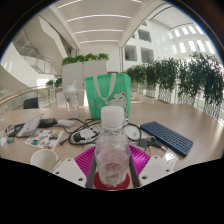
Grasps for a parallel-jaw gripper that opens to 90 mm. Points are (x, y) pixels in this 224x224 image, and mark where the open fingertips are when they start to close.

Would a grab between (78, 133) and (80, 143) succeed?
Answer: Yes

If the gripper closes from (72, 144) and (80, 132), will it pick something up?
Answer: Yes

